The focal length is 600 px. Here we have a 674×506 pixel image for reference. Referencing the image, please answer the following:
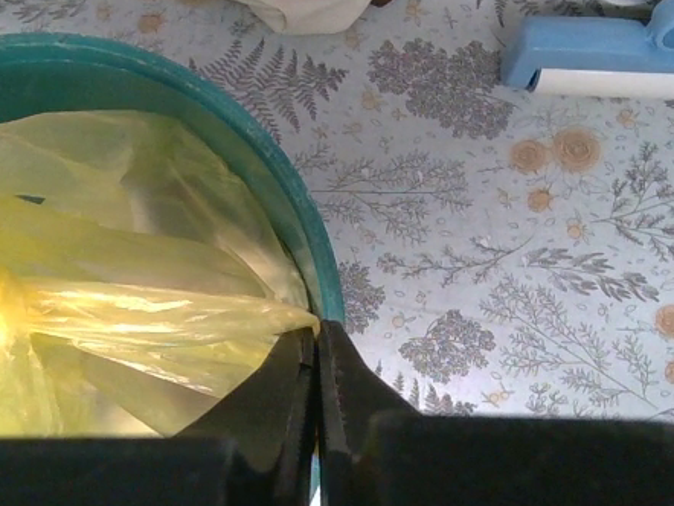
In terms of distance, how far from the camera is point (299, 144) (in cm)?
50.5

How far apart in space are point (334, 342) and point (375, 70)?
43.2 centimetres

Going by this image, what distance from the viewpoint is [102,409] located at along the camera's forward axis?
161 mm

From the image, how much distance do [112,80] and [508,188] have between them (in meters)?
0.354

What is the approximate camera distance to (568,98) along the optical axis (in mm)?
512

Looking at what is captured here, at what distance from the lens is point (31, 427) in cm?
15.4

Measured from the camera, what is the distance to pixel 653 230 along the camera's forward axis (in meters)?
0.492

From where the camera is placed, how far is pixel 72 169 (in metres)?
0.195

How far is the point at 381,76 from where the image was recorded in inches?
20.26

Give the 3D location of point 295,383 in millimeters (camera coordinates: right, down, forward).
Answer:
(-7, 22, 99)

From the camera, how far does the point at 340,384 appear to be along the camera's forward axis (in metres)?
0.098

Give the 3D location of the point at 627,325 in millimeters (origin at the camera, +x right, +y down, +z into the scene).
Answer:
(232, 58, 480)

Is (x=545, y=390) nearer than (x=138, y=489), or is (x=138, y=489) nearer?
(x=138, y=489)

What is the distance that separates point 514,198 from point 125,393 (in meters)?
0.402

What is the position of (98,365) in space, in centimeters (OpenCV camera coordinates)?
(-6.6, 3.1, 16.0)

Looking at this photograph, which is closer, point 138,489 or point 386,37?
point 138,489

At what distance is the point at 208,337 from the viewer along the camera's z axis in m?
0.163

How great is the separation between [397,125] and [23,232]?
0.374 meters

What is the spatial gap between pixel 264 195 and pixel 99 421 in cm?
10.2

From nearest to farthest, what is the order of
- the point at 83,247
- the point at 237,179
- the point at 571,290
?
the point at 83,247, the point at 237,179, the point at 571,290

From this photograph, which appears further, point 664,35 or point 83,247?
point 664,35

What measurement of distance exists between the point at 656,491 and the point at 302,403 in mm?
66

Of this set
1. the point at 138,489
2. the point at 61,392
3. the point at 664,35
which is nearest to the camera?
the point at 138,489
